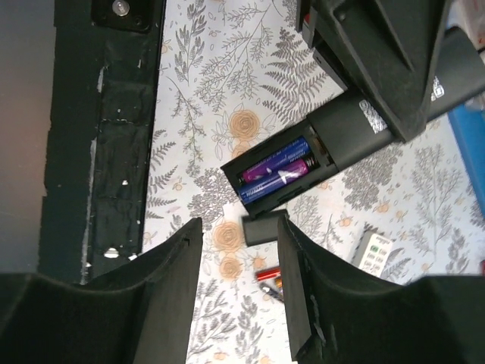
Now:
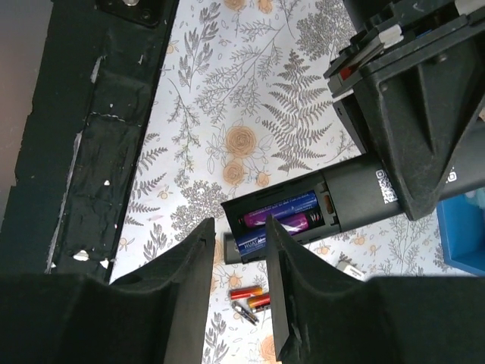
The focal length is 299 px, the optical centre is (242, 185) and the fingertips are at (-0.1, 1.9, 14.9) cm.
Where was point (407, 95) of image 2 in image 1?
[370, 20]
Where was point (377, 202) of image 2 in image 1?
[368, 134]
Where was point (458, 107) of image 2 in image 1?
[426, 16]
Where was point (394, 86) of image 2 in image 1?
[354, 14]
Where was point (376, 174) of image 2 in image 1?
[359, 106]
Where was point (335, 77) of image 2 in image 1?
[303, 26]
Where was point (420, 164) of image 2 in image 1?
[399, 84]
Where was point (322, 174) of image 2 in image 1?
[307, 118]
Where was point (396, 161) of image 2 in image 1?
[372, 85]
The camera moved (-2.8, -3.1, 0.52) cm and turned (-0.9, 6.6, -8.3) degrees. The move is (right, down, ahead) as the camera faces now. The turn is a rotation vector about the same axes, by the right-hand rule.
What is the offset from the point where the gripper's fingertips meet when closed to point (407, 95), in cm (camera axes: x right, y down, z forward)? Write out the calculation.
In image 1: (370, 20)
Lens distortion: small
With the camera's turn undone = (370, 20) rotated by (0.9, -6.6, 8.3) degrees = (354, 39)
Shift in y = 39 - 95 = -56 px
Pixels from centre = 39 - 185 = -146 px
Depth = (focal length · move down - pixels from centre · move ahead) / shift = (299 · (-3.1) - (-146) · 0.52) / (-56) = (-926.9 - (-75.92)) / (-56) = -850.98 / (-56) = 15.2 cm
Right of the camera = (x - centre x) · depth / focal length = (407 - 242) · 15.2 / 299 = 8.4 cm
Down from the camera = (y - centre y) · depth / focal length = (95 - 185) · 15.2 / 299 = -4.6 cm
From the fingertips = (right, down, depth) - fingertips = (8.4, -4.6, 15.2) - (-0.1, 1.9, 14.9) = (8.5, -6.5, 0.3) cm
Between the fingers? no
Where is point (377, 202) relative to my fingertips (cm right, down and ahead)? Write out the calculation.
In image 1: (368, 134)
Lens distortion: small
With the camera's turn undone = (368, 134) rotated by (0.9, -6.6, 8.3) degrees = (336, 147)
Shift in y = 147 - 202 = -55 px
Pixels from centre = 147 - 185 = -38 px
Depth = (focal length · move down - pixels from centre · move ahead) / shift = (299 · (-3.1) - (-38) · 0.52) / (-55) = (-926.9 - (-19.76)) / (-55) = -907.14 / (-55) = 16.5 cm
Right of the camera = (x - centre x) · depth / focal length = (377 - 242) · 16.5 / 299 = 7.4 cm
Down from the camera = (y - centre y) · depth / focal length = (202 - 185) · 16.5 / 299 = 0.9 cm
From the fingertips = (right, down, depth) - fingertips = (7.4, 0.9, 16.5) - (-0.1, 1.9, 14.9) = (7.5, -1.0, 1.6) cm
Between the fingers? no
